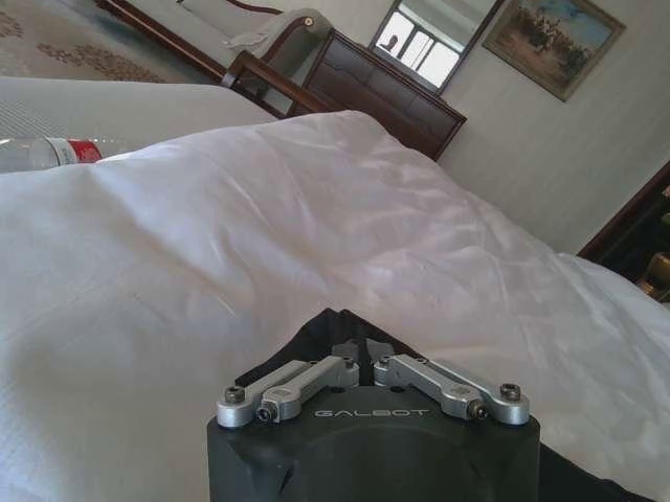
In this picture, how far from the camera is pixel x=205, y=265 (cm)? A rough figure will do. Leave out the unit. 26
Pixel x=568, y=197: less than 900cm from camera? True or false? True.
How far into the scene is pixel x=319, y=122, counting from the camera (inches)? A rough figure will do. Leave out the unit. 35
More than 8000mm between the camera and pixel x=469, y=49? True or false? False.
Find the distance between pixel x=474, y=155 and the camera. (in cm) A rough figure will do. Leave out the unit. 349
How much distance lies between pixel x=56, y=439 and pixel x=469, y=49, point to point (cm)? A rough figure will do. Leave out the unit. 365
